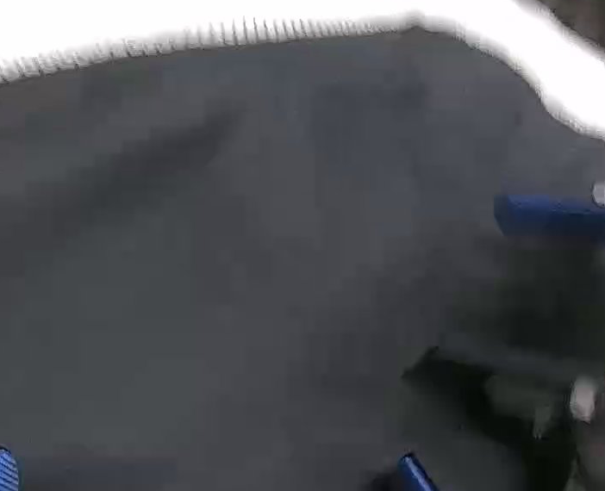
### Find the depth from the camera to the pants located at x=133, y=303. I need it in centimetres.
14.4 centimetres

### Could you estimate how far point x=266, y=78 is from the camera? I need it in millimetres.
232 millimetres

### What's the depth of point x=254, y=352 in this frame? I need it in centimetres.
14.9 centimetres

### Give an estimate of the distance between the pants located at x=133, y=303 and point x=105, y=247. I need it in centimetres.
2.2 centimetres

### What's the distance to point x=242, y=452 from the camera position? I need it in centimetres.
13.0 centimetres

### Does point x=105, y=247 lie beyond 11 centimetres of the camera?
Yep

